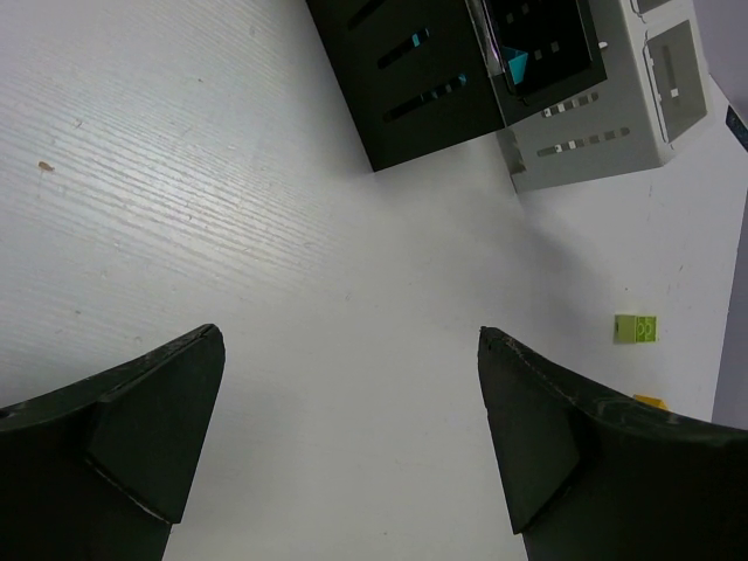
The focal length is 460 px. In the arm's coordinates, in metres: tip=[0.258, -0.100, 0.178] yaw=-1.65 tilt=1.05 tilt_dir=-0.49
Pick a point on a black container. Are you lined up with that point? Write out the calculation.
Black container: pixel (422, 67)
Going straight down, the gripper lands at: (207, 318)
Gap right in the image ≈ 0.096 m
Gap up in the image ≈ 0.147 m
Image right, in the arm's axes = (cos(yaw), sin(yaw)) = (cos(-1.65), sin(-1.65)) = (-0.079, -0.997)
Image up, in the arm's axes = (-sin(yaw), cos(yaw)) = (0.997, -0.079)
Move = gap right × image right + gap up × image up = 0.096 × (-0.079, -0.997) + 0.147 × (0.997, -0.079) = (0.139, -0.107) m
Goal = tip + move = (0.258, -0.100) + (0.139, -0.107) = (0.397, -0.207) m
Length of the move = √(0.139² + (-0.107)²) = 0.175 m
Lined up (within 0.02 m)? 0.175 ≥ 0.02, so no
